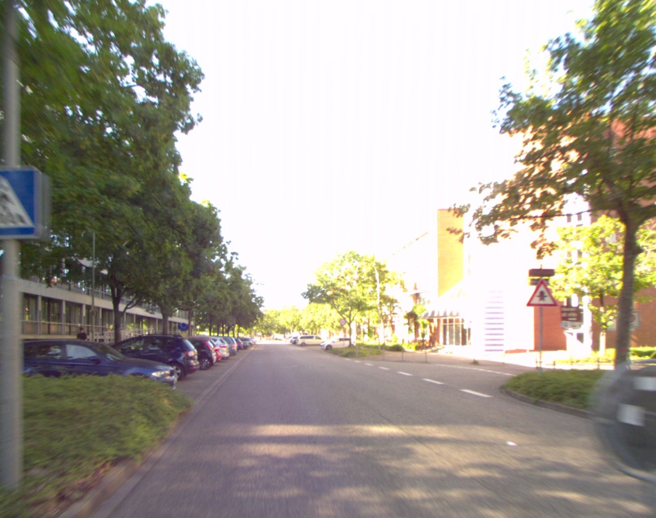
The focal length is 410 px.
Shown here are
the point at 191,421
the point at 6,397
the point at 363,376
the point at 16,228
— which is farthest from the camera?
the point at 363,376

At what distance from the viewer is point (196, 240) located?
477 inches

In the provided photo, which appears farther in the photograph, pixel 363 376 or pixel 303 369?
pixel 303 369

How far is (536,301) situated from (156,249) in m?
11.8

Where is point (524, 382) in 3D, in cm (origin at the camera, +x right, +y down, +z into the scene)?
(563, 363, 1240)

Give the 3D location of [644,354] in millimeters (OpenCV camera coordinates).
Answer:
(21848, 6960, 31432)

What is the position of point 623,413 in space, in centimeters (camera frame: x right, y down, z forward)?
(153, 82, 228)

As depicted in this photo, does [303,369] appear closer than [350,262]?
Yes

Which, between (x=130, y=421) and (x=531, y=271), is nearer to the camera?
(x=130, y=421)

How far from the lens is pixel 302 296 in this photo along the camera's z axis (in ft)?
141

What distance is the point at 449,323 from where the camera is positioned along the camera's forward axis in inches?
1768

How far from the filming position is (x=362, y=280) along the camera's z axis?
134 feet

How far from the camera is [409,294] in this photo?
177ft

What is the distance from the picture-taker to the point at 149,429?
548 centimetres

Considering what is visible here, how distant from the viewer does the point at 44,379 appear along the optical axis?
824 cm

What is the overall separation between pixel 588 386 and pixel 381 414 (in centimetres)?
478

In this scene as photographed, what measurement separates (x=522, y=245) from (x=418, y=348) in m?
15.0

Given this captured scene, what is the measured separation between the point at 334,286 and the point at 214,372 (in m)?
22.9

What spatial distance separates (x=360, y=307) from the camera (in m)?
39.5

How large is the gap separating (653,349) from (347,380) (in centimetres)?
2978

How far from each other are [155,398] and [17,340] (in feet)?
89.4

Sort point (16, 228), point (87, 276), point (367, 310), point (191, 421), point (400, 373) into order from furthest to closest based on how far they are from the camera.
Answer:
point (367, 310) > point (87, 276) > point (400, 373) > point (191, 421) > point (16, 228)

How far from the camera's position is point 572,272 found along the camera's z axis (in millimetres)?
30077
